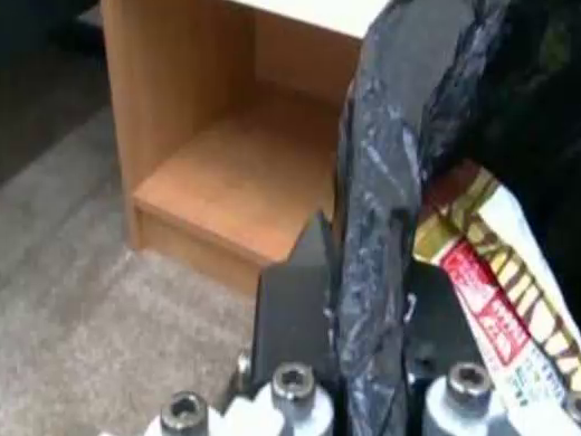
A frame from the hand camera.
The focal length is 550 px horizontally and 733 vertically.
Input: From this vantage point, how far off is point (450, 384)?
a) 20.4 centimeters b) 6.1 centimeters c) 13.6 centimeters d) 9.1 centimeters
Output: d
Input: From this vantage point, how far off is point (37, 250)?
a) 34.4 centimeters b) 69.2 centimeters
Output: b
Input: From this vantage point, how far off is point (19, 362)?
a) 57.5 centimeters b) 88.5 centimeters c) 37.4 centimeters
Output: a
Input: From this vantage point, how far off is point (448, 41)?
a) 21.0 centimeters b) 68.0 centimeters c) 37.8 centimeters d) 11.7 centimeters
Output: d
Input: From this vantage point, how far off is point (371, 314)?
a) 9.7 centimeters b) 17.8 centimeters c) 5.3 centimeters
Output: a
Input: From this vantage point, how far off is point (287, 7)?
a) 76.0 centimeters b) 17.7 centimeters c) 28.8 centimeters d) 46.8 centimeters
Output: d
